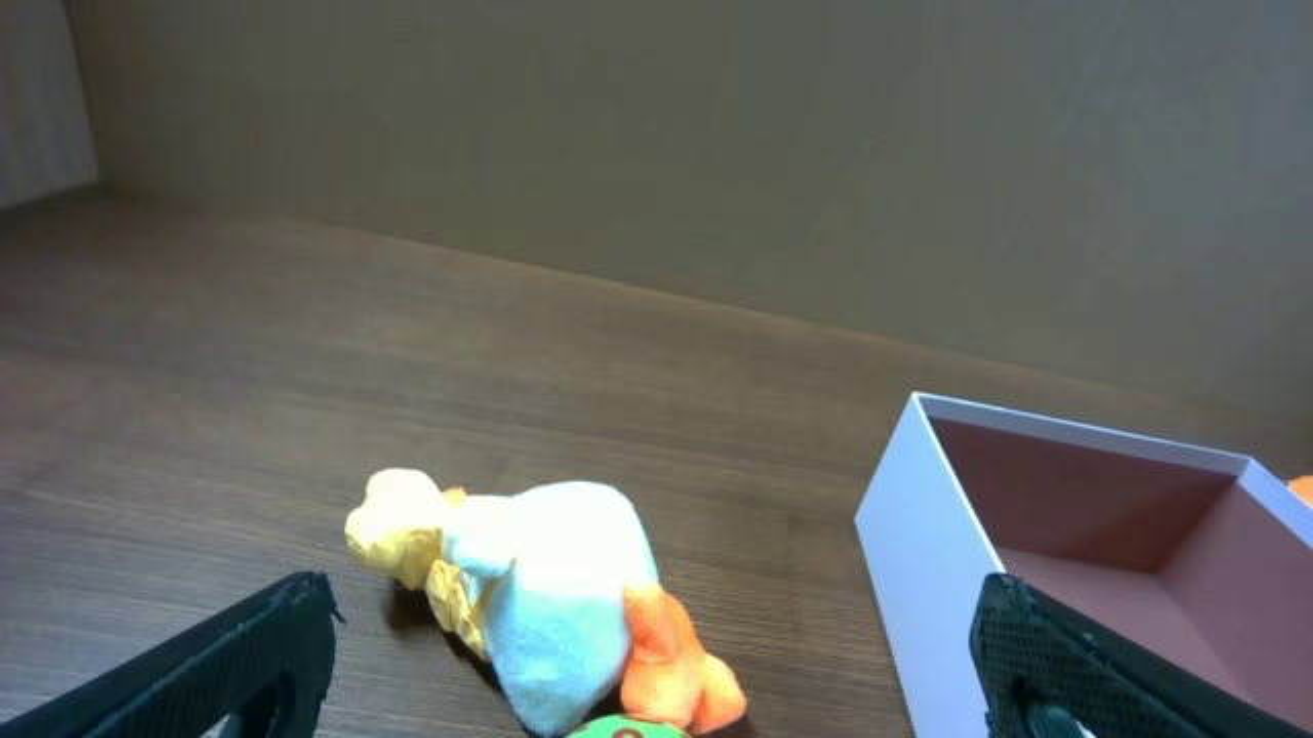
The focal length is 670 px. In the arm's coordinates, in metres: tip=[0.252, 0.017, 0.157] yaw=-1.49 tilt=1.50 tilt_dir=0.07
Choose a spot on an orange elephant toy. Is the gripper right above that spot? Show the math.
Orange elephant toy: pixel (682, 689)
Where the gripper would land: below the picture
Offset right in the picture ≈ 0.037 m
Offset up in the picture ≈ 0.086 m
Picture right, in the arm's axes = (cos(yaw), sin(yaw)) = (cos(-1.49), sin(-1.49)) = (0.081, -0.997)
Picture up, in the arm's axes = (-sin(yaw), cos(yaw)) = (0.997, 0.081)
Move = offset right × picture right + offset up × picture up = 0.037 × (0.081, -0.997) + 0.086 × (0.997, 0.081) = (0.089, -0.030) m
Goal = tip + move = (0.252, 0.017) + (0.089, -0.030) = (0.341, -0.013) m
Length of the move = √(0.089² + (-0.030)²) = 0.094 m
Lined up (within 0.02 m)? 0.094 ≥ 0.02, so no
